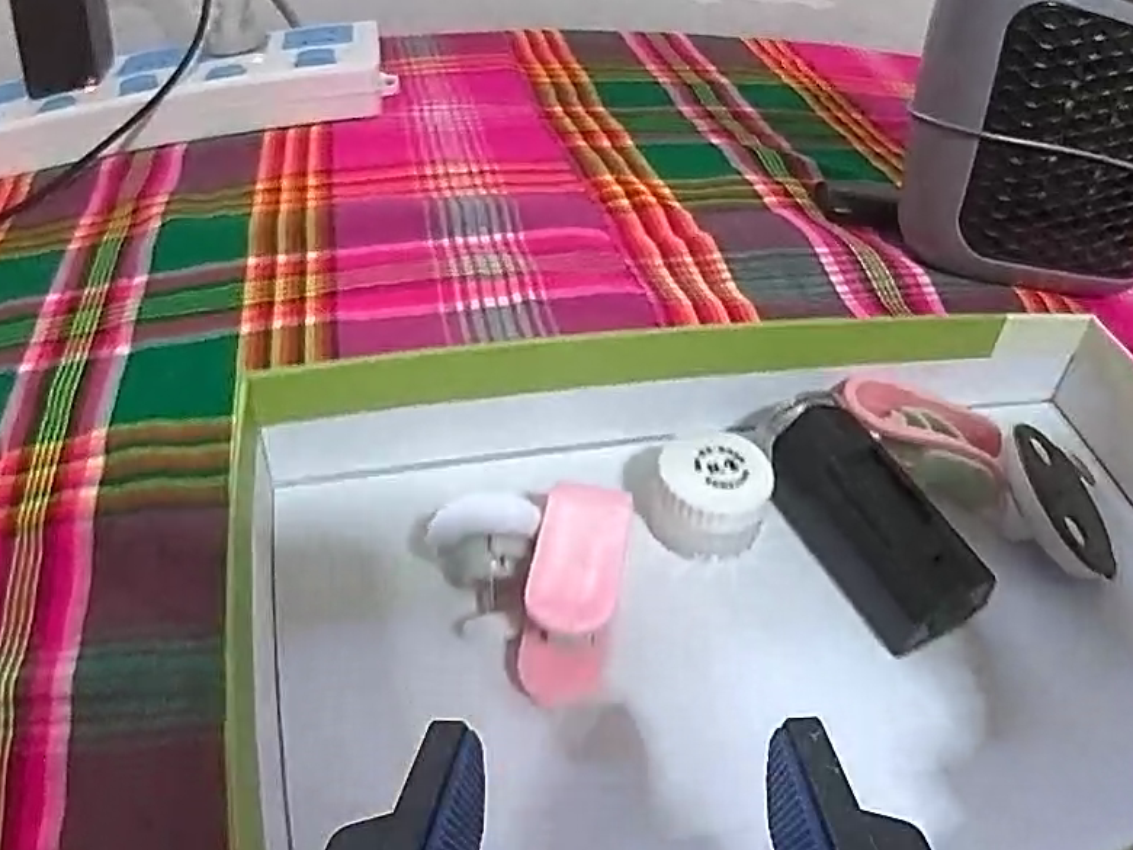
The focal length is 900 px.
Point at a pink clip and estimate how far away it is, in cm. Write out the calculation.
Location: (587, 522)
Endpoints: (551, 704), (590, 486)
Span in the image = √((590 - 551)² + (704 - 486)²) = 221 px
Real span ≈ 4.5 cm
Depth = focal length × real span / span in the image = 900 × 4.5 / 221 = 18.3 cm
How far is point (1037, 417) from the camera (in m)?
0.257
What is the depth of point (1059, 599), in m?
0.209
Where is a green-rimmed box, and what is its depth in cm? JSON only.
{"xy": [1046, 738], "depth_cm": 18.1}
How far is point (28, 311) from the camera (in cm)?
24.7
